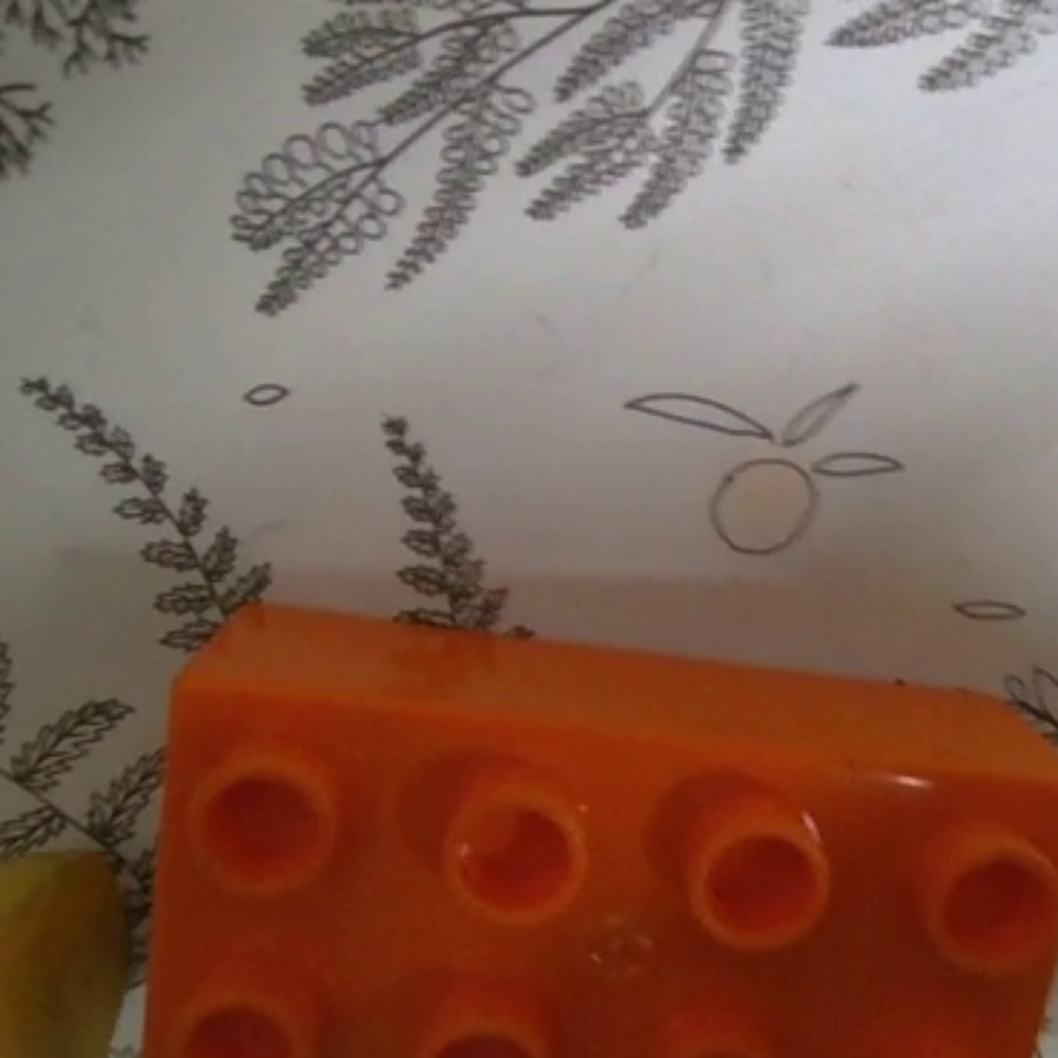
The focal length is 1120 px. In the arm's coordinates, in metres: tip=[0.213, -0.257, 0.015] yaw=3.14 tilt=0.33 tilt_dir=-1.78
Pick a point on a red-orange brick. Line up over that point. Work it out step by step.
Red-orange brick: pixel (609, 901)
Where the gripper would land: (621, 895)
Gap right in the image ≈ -0.002 m
Gap up in the image ≈ 0.008 m
Image right, in the arm's axes = (cos(yaw), sin(yaw)) = (cos(3.14), sin(3.14)) = (-1.000, 0.002)
Image up, in the arm's axes = (-sin(yaw), cos(yaw)) = (-0.002, -1.000)
Move = gap right · image right + gap up · image up = -0.002 · (-1.000, 0.002) + 0.008 · (-0.002, -1.000) = (0.002, -0.008) m
Target = tip + move = (0.213, -0.257) + (0.002, -0.008) = (0.215, -0.265) m
Distance to move = √(0.002² + (-0.008)²) = 0.008 m
Lined up to begin with (within 0.02 m)? 0.008 < 0.02, so yes
